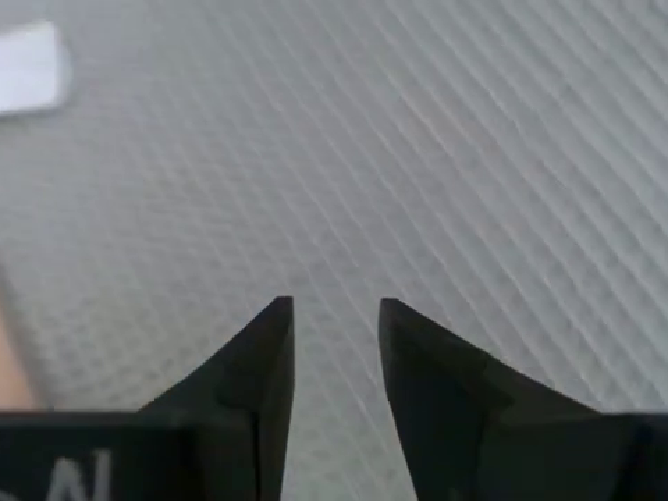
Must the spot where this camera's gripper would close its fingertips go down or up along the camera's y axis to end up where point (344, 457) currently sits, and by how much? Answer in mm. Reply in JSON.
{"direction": "down", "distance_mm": 40}

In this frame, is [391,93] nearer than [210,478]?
No

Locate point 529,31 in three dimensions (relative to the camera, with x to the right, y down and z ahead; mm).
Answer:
(59, -67, 142)

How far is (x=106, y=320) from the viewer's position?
0.465 feet

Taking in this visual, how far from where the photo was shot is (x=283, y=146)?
145 mm

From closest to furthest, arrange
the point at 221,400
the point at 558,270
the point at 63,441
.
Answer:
the point at 63,441 < the point at 221,400 < the point at 558,270

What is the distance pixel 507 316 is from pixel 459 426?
0.064 m

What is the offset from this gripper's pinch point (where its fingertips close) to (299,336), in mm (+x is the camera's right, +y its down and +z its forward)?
(-12, 7, 26)

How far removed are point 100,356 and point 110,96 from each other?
0.296 feet

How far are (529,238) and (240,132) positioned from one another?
9.4cm

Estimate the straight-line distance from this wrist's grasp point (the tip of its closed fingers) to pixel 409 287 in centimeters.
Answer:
3.3

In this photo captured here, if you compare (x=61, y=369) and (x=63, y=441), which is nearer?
(x=63, y=441)

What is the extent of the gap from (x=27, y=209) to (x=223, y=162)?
2.90 inches

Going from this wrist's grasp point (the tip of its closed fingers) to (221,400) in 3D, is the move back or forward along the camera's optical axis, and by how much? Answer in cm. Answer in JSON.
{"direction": "back", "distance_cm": 5.1}

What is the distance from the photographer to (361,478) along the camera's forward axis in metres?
0.128

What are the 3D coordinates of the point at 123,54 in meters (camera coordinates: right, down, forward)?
(-0.076, -0.070, 0.156)

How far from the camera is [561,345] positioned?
0.420 ft

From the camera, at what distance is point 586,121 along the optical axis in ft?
0.447

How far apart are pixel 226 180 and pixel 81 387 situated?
0.082 meters

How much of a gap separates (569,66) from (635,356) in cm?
8.5

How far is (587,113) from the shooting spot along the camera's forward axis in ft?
0.449

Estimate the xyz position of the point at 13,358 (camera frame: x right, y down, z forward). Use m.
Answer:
(-0.108, 0.036, 0.143)

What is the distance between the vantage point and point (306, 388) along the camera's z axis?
0.133 meters

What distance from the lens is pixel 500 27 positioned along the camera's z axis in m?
0.143

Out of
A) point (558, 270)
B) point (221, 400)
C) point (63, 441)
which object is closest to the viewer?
point (63, 441)

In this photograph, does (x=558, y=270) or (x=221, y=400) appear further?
(x=558, y=270)

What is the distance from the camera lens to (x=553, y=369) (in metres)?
0.127
